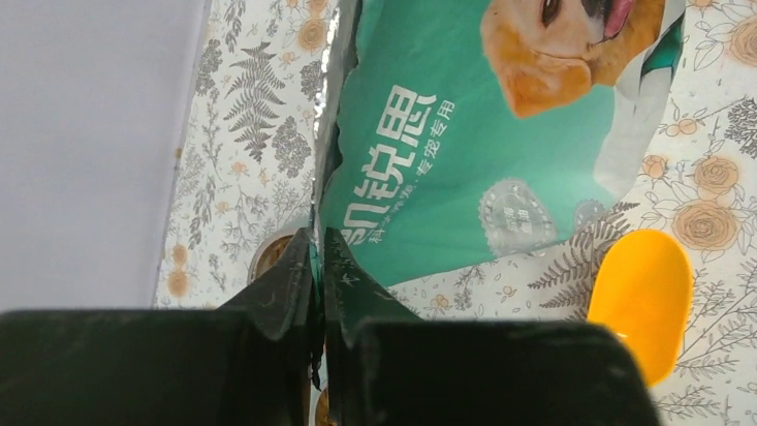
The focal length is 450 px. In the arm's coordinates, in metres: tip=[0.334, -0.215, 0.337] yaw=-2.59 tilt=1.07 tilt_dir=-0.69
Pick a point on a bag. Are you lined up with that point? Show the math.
Bag: pixel (518, 43)
Where the gripper would land if lowered vertically: (493, 232)
Offset right in the image ≈ 0.061 m
Offset up in the image ≈ 0.068 m
Image right, in the arm's axes = (cos(yaw), sin(yaw)) = (cos(-2.59), sin(-2.59)) = (-0.852, -0.524)
Image up, in the arm's axes = (-sin(yaw), cos(yaw)) = (0.524, -0.852)
Move = offset right × image right + offset up × image up = 0.061 × (-0.852, -0.524) + 0.068 × (0.524, -0.852) = (-0.016, -0.090) m
New position = tip + move = (0.334, -0.215) + (-0.016, -0.090) = (0.318, -0.305) m
Length of the move = √((-0.016)² + (-0.090)²) = 0.091 m
Lined up (within 0.02 m)? 0.091 ≥ 0.02, so no
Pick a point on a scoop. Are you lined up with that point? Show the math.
Scoop: pixel (640, 297)
Where the gripper would land if lowered vertically: (493, 232)
Offset right in the image ≈ 0.112 m
Offset up in the image ≈ -0.050 m
Image right, in the arm's axes = (cos(yaw), sin(yaw)) = (cos(-2.59), sin(-2.59)) = (-0.852, -0.524)
Image up, in the arm's axes = (-sin(yaw), cos(yaw)) = (0.524, -0.852)
Move = offset right × image right + offset up × image up = 0.112 × (-0.852, -0.524) + (-0.050) × (0.524, -0.852) = (-0.122, -0.016) m
New position = tip + move = (0.334, -0.215) + (-0.122, -0.016) = (0.212, -0.231) m
Length of the move = √((-0.122)² + (-0.016)²) = 0.123 m
Lined up (within 0.02 m)? 0.123 ≥ 0.02, so no
